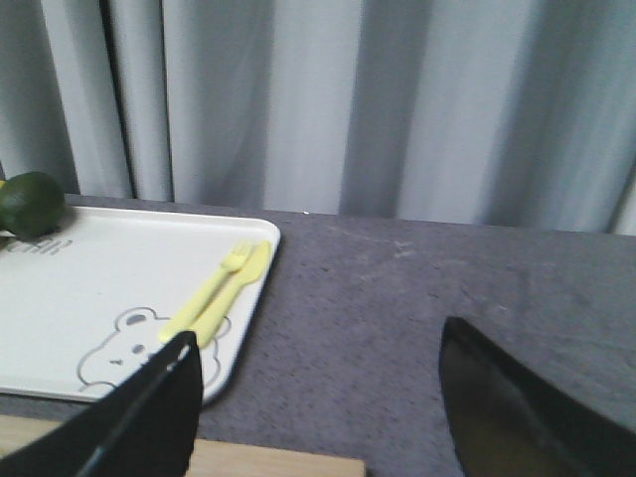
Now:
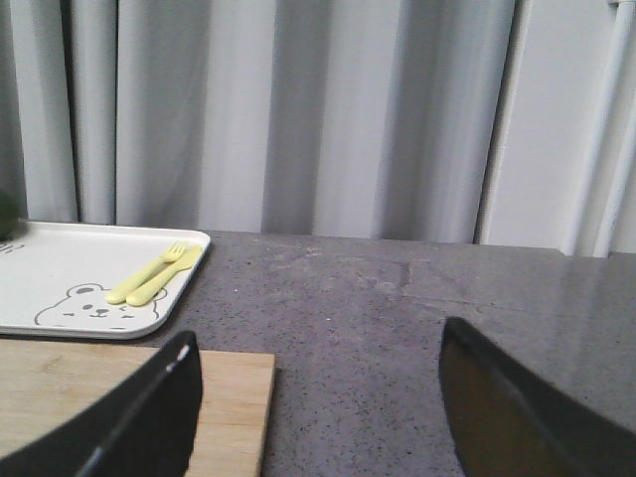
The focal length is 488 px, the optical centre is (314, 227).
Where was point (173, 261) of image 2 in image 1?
[238, 270]
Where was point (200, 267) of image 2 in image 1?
[269, 278]
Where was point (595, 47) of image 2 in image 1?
out of view
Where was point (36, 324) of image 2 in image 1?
[78, 379]
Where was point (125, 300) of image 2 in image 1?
hidden
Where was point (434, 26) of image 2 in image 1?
out of view
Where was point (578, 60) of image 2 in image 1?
out of view
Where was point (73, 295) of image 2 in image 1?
[122, 328]
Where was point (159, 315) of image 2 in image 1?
[221, 365]
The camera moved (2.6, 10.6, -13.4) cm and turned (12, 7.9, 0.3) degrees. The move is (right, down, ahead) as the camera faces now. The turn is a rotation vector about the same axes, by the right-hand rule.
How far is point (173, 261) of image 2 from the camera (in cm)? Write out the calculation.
Match in image 1: (238, 270)
Lens distortion: small
Without the rotation = (238, 270) rotated by (-12, -7.9, -0.3) degrees = (163, 381)
Shift in y = 381 - 261 = 120 px
Pixels from centre = 381 - 227 = 154 px
Depth = (focal length · move down - pixels from centre · move ahead) / shift = (488 · 10.6 - 154 · (-13.4)) / 120 = (5172.8 - (-2063.6)) / 120 = 7236.4 / 120 = 60.3 cm
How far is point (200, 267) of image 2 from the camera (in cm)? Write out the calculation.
Match in image 1: (269, 278)
Lens distortion: small
Without the rotation = (269, 278) rotated by (-12, -7.9, -0.3) degrees = (196, 388)
Shift in y = 388 - 267 = 121 px
Pixels from centre = 388 - 227 = 161 px
Depth = (focal length · move down - pixels from centre · move ahead) / shift = (488 · 10.6 - 161 · (-13.4)) / 121 = (5172.8 - (-2157.4)) / 121 = 7330.2 / 121 = 60.6 cm
